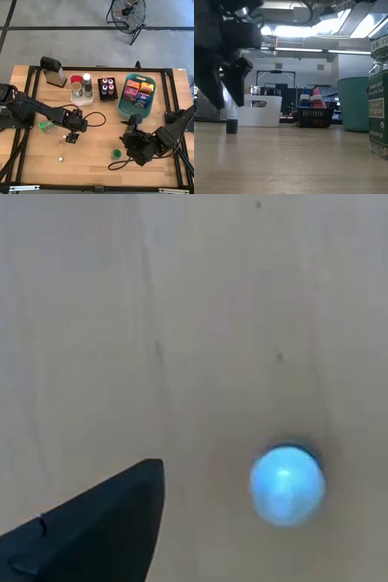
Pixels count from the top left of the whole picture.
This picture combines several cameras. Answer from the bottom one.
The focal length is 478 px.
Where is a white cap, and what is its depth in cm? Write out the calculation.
Position in the image: (287, 487)
Opposite edges: (250, 486), (325, 486)
Size in pixels = 325 − 250 = 75 px
True size ≈ 1.8 cm
Distance from the camera = focal length × true size ÷ size in pixels = 478 × 1.8 ÷ 75 = 11.5 cm
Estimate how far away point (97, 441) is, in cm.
15.4
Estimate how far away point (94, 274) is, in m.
0.152
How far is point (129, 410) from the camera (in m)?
0.152
